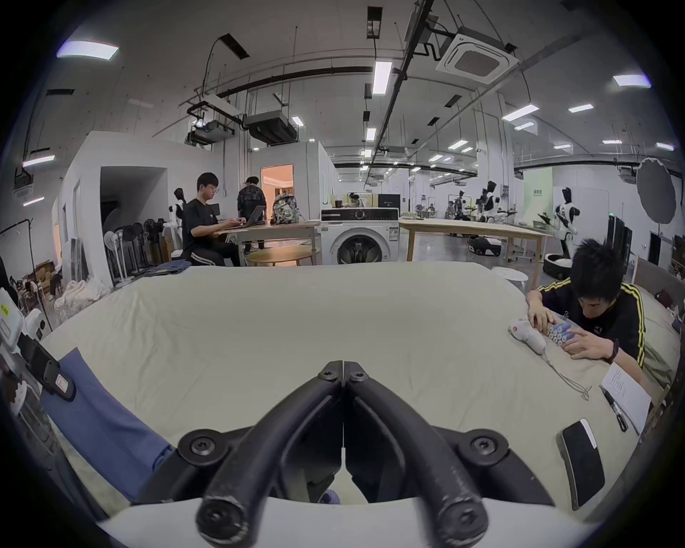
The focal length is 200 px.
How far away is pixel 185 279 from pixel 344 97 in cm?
804.3

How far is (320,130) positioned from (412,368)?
9417mm

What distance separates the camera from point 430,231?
1.479 m

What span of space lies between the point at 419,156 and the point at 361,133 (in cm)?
266.7

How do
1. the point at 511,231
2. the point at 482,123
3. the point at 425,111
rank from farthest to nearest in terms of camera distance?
1. the point at 425,111
2. the point at 482,123
3. the point at 511,231

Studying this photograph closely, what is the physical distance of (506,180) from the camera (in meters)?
4.527

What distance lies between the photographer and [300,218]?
5.850 ft

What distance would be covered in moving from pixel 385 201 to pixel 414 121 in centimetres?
412.7

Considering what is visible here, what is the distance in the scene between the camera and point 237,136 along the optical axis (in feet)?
15.786

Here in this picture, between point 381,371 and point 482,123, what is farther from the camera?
point 482,123

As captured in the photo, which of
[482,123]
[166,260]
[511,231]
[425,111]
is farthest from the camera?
[425,111]

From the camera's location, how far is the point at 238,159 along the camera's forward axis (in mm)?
5092

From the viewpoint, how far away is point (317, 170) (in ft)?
19.251

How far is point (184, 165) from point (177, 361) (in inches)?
235.59

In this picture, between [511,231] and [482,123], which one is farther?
[482,123]

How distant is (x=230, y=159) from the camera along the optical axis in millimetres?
5048

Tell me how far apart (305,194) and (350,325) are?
632.1 cm

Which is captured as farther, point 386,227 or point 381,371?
point 386,227

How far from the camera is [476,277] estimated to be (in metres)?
0.794

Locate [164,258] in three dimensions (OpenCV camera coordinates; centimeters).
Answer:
(-416.9, -37.3, 354.2)

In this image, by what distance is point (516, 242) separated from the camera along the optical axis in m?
3.879

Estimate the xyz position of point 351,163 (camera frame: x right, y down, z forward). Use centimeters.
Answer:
(39.2, -452.2, 755.9)

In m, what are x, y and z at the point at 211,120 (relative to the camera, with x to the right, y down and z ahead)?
(-3.590, -4.210, 3.716)
